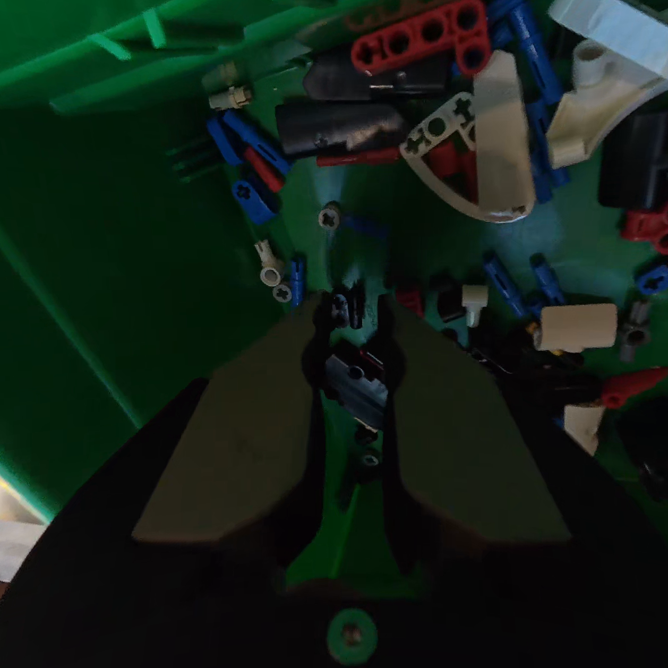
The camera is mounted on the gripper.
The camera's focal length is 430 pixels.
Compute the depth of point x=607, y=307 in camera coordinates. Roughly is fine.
In camera coordinates, point x=607, y=307 has a depth of 13 cm.
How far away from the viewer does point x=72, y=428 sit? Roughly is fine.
The range from the camera to point x=72, y=428 is 9 cm.
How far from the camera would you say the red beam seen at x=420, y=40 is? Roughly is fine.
The depth of the red beam seen at x=420, y=40 is 10 cm.
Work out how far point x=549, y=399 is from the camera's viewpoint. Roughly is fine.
From where the picture was taken, point x=549, y=399 is about 16 cm away.
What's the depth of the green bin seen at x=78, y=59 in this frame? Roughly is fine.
From where the picture was taken, the green bin seen at x=78, y=59 is about 7 cm away.
